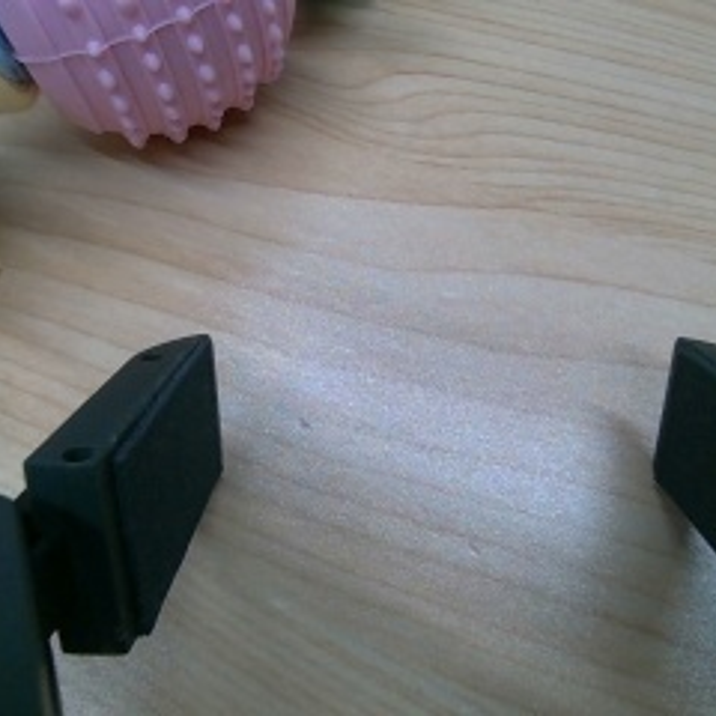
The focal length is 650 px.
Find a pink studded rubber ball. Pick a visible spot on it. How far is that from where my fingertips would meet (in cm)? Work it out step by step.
Where the fingertips would meet: at (438, 395), depth ≈ 11.2 cm
Pink studded rubber ball: at (144, 67), depth ≈ 10.6 cm
Ahead = object depth - fingertip depth = 10.6 - 11.2 = -0.6 cm
Right of the fingertips ≈ -4.9 cm
Down from the fingertips ≈ -5.4 cm
Total distance = √(ahead² + right² + down²) = √((-0.6)² + (-4.9)² + (-5.4)²) = 7.3 cm
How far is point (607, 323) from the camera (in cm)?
11.7
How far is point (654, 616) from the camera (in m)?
0.09
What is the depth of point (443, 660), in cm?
9.1
